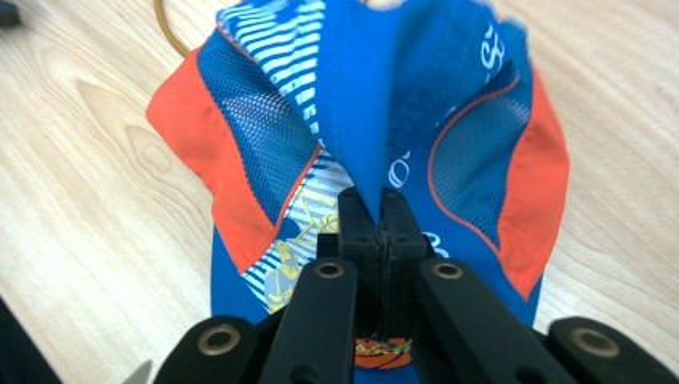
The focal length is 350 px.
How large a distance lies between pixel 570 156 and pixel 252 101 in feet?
0.58

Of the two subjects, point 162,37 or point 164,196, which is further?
point 162,37

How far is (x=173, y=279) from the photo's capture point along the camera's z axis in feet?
0.68

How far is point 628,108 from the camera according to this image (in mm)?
195

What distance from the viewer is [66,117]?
24.0 cm

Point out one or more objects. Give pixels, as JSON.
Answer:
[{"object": "cap", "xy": [377, 120]}]

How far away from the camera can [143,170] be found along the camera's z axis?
225 mm

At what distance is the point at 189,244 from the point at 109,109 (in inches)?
4.47

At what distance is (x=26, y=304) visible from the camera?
21.5cm

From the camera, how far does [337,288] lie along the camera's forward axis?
0.07 meters

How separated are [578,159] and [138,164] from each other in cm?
26.7

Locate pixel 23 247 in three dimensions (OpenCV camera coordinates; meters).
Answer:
(-0.204, 0.036, 0.223)

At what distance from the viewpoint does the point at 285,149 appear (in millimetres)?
127

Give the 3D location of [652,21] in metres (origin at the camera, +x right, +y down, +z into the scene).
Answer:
(0.183, -0.100, 0.203)

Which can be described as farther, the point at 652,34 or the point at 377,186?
the point at 652,34

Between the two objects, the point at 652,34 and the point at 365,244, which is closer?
the point at 365,244

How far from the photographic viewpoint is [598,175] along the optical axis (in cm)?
19.0

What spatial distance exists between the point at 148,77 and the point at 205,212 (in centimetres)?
10.7
